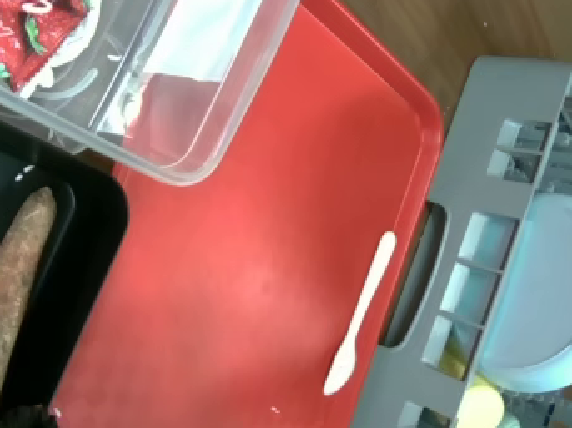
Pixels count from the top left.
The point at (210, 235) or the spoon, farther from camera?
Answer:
The spoon
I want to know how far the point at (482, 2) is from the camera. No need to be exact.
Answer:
535 millimetres
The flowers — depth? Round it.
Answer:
No flowers in view
